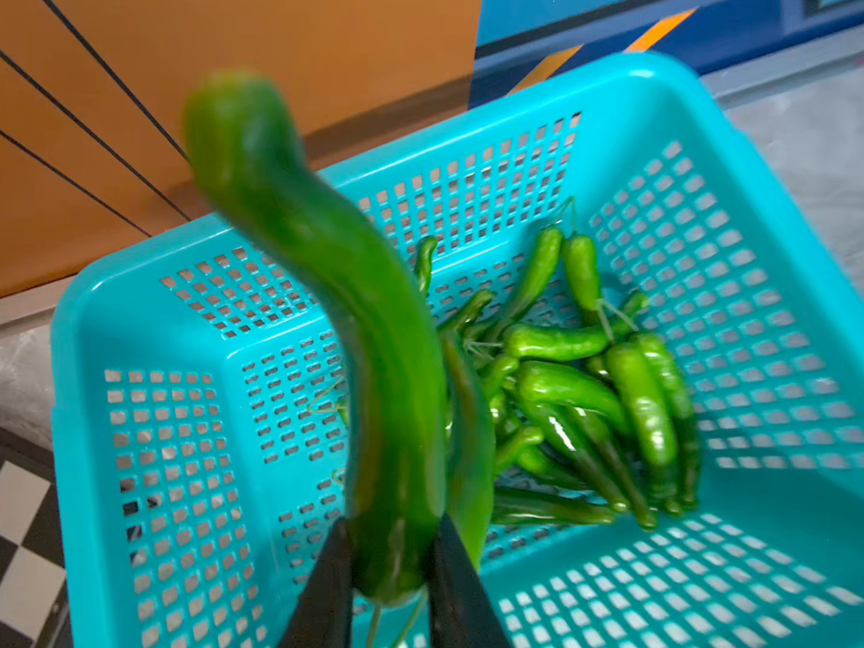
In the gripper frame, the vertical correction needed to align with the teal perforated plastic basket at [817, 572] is 89 millimeters down.
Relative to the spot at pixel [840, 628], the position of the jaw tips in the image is higher.
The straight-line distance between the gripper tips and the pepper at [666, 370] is 215 millimeters.
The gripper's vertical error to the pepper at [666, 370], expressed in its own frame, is 49 millimeters down.
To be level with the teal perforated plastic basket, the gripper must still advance 46 millimeters.
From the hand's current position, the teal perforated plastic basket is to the right.
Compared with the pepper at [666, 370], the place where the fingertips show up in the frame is lower.
